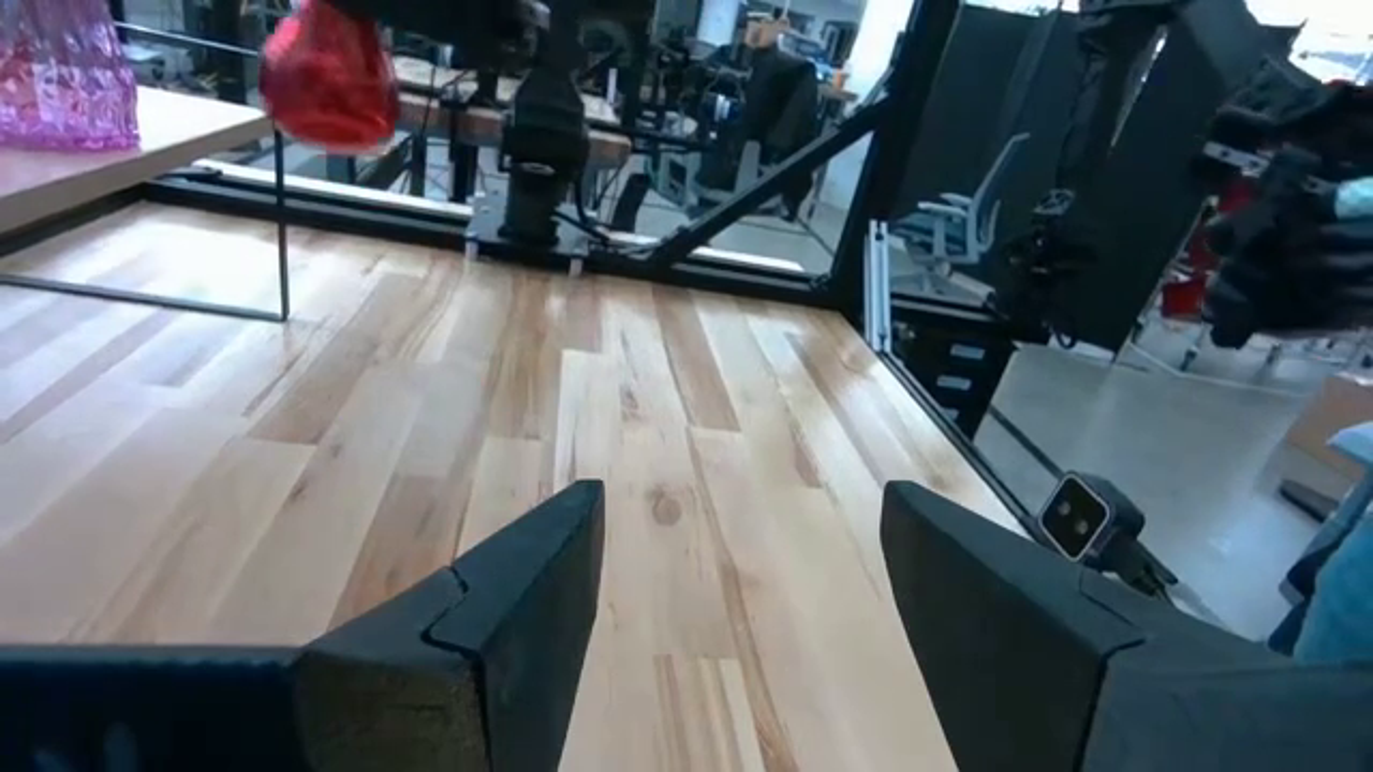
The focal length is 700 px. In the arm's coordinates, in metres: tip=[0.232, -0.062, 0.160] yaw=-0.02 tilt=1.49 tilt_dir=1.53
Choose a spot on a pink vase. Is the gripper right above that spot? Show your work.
Pink vase: pixel (69, 88)
Where the gripper would land: below the image
Gap right in the image ≈ -0.274 m
Gap up in the image ≈ 0.219 m
Image right, in the arm's axes = (cos(yaw), sin(yaw)) = (cos(-0.02), sin(-0.02)) = (1.000, -0.020)
Image up, in the arm's axes = (-sin(yaw), cos(yaw)) = (0.020, 1.000)
Move = gap right * image right + gap up * image up = -0.274 * (1.000, -0.020) + 0.219 * (0.020, 1.000) = (-0.270, 0.224) m
Goal = tip + move = (0.232, -0.062) + (-0.270, 0.224) = (-0.038, 0.162) m
Length of the move = sqrt((-0.270)^2 + 0.224^2) = 0.351 m
Lined up (within 0.02 m)? 0.351 >= 0.02, so no
